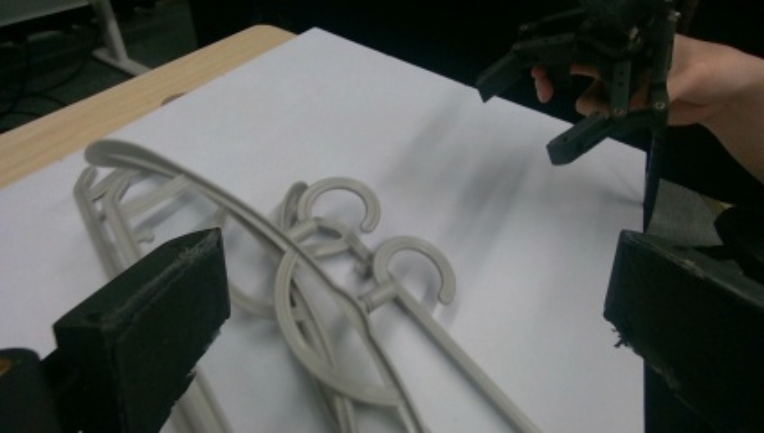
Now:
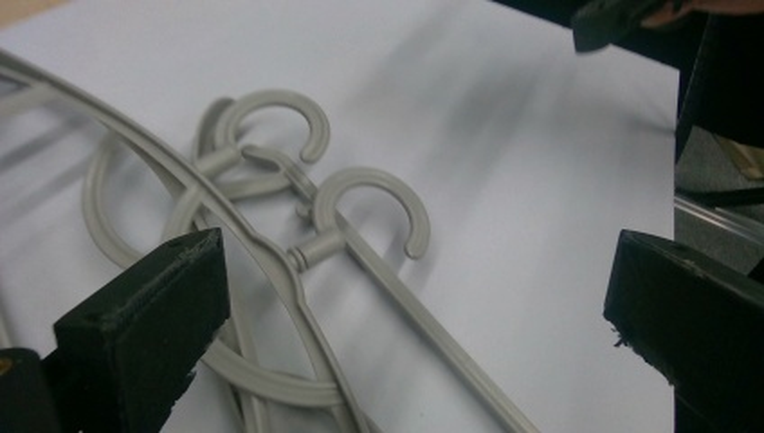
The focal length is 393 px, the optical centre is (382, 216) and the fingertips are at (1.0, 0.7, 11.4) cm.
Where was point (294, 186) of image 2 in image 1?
[352, 249]
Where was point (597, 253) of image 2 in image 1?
[582, 301]
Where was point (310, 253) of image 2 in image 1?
[375, 299]
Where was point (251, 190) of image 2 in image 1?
[322, 251]
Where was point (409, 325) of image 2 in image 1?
[443, 353]
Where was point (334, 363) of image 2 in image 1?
[396, 375]
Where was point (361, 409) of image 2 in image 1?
[417, 408]
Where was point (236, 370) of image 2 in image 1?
[331, 378]
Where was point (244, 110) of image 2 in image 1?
[317, 193]
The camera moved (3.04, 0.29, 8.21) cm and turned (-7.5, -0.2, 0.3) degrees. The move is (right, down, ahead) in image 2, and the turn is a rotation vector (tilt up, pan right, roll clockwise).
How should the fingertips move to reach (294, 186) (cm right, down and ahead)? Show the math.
Same point in image 1: (352, 249)
Lens distortion: small
With the camera's turn undone = (352, 249) rotated by (7.5, 0.2, -0.3) degrees = (353, 198)
Disparity in x = 353 − 294 = 59 px
Pixels from centre = 353 − 382 = -29 px
Depth = (focal length × move right − pixels from centre × move ahead) ÷ disparity = (393 × 3.04 − (-29) × 8.21) ÷ 59 = (1194.72 − (-238.09)) ÷ 59 = 1432.81 ÷ 59 = 24.3 cm
Right of the camera = (x − centre x) × depth ÷ focal length = (294 − 382) × 24.3 ÷ 393 = -5.4 cm
Down from the camera = (y − centre y) × depth ÷ focal length = (186 − 216) × 24.3 ÷ 393 = -1.9 cm
From the fingertips = (right, down, depth) − fingertips = (-5.4, -1.9, 24.3) − (1.0, 0.7, 11.4) = (-6.4, -2.6, 12.9) cm
If I closed now, would that point be between the fingertips? no
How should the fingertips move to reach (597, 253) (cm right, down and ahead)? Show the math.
Same point in image 1: (582, 301)
Lens distortion: small
With the camera's turn undone = (582, 301) rotated by (7.5, 0.2, -0.3) degrees = (580, 247)
Disparity in x = 580 − 597 = -17 px
Pixels from centre = 580 − 382 = 198 px
Depth = (focal length × move right − pixels from centre × move ahead) ÷ disparity = (393 × 3.04 − 198 × 8.21) ÷ (-17) = (1194.72 − 1625.58) ÷ (-17) = -430.86 ÷ (-17) = 25.3 cm
Right of the camera = (x − centre x) × depth ÷ focal length = (597 − 382) × 25.3 ÷ 393 = 13.8 cm
Down from the camera = (y − centre y) × depth ÷ focal length = (253 − 216) × 25.3 ÷ 393 = 2.4 cm
From the fingertips = (right, down, depth) − fingertips = (13.8, 2.4, 25.3) − (1.0, 0.7, 11.4) = (12.8, 1.7, 13.9) cm
If I closed now, would that point be between the fingertips? no
